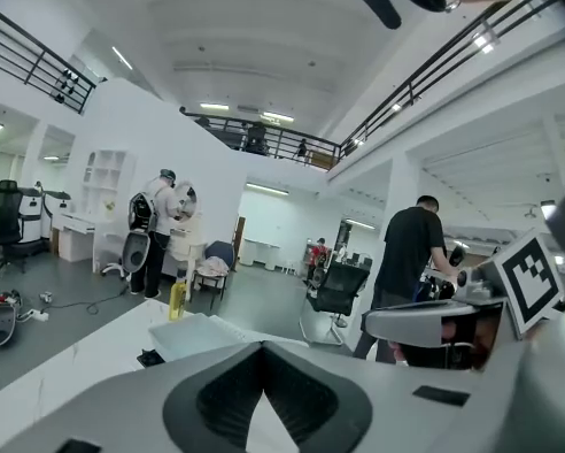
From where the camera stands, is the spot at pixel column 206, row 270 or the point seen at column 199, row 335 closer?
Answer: the point seen at column 199, row 335
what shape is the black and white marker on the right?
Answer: square
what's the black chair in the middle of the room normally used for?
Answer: sitting on
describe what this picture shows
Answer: A wide-angle gripper view of a bright, white-walled workspace with a few people standing around, desks and chairs, and a railed upper level above.
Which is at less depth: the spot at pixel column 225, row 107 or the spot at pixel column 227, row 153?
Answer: the spot at pixel column 227, row 153
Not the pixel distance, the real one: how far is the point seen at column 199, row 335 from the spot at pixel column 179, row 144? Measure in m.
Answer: 2.95 meters
